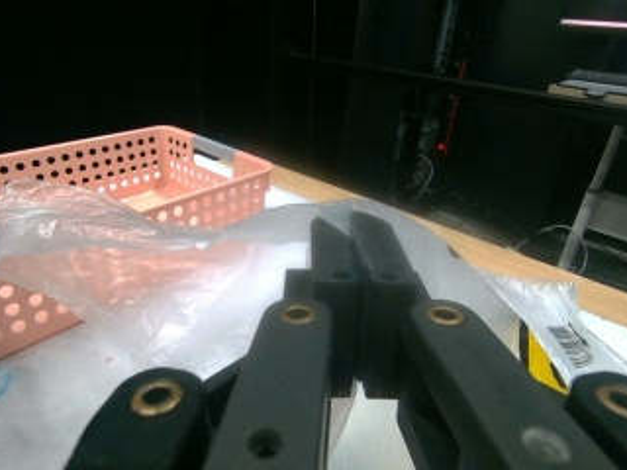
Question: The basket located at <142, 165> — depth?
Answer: 54 cm

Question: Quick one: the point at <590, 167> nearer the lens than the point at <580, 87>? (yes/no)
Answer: No

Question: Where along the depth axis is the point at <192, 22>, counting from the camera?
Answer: 130 cm

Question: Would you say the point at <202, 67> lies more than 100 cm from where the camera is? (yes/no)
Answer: Yes

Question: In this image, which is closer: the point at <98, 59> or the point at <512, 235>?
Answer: The point at <98, 59>

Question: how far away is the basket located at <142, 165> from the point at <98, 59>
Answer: 76 cm

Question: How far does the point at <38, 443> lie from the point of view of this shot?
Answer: 24 cm

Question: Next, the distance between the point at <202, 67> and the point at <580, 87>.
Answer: 109 cm

